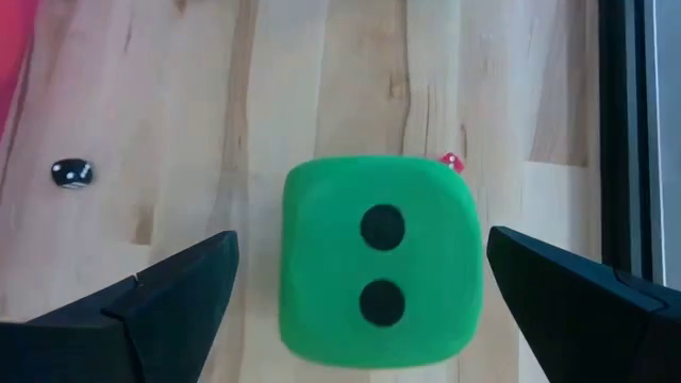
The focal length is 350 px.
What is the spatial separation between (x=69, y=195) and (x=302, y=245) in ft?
0.523

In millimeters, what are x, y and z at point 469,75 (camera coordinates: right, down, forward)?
(85, -74, 223)

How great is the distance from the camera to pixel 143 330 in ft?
0.206

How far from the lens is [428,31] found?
8.87 inches

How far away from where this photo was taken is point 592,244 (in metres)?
0.214

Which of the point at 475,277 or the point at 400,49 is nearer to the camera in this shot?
the point at 475,277

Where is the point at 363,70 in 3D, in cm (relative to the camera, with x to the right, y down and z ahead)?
(1.6, -7.5, 21.9)

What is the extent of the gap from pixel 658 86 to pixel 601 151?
50 millimetres

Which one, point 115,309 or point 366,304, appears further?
point 366,304

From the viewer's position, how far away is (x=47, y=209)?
196 mm

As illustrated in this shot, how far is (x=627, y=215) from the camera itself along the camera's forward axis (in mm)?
206

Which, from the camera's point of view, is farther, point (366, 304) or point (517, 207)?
point (517, 207)

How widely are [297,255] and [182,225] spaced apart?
0.348 feet

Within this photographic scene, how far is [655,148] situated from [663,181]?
0.020 metres

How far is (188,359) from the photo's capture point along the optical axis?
78mm

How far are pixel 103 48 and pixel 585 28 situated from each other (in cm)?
31.2

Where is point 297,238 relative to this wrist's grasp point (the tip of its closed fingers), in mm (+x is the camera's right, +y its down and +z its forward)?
(-25, -1, 17)

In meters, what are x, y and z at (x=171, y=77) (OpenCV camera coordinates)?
(-0.101, -0.068, 0.210)

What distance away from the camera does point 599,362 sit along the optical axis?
0.068m

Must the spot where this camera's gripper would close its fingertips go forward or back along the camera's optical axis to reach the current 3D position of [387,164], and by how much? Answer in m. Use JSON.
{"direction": "forward", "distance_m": 0.023}

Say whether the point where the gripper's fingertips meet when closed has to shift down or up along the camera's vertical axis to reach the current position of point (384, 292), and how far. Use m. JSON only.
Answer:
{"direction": "down", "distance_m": 0.018}

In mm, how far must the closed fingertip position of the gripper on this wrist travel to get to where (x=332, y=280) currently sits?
24

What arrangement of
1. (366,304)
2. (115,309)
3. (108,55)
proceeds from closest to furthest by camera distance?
(115,309) < (366,304) < (108,55)

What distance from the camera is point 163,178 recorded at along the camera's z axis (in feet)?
0.664

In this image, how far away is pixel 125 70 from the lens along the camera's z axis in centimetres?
20.8

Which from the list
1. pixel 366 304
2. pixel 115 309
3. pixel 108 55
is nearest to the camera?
pixel 115 309

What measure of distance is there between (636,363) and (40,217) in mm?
259
